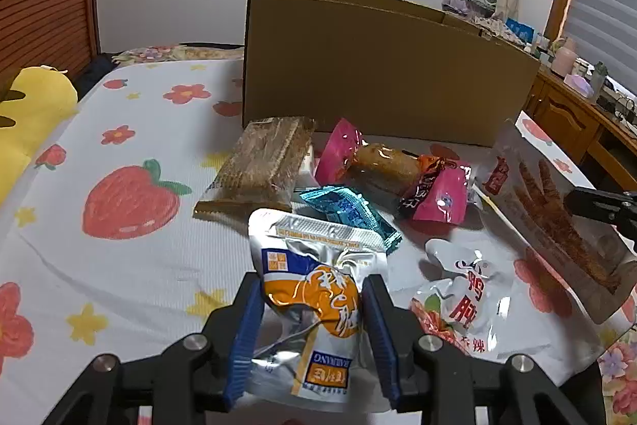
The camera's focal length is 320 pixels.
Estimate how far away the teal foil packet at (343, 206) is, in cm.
20.8
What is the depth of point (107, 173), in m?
0.208
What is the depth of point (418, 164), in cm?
21.9
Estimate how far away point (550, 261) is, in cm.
19.1
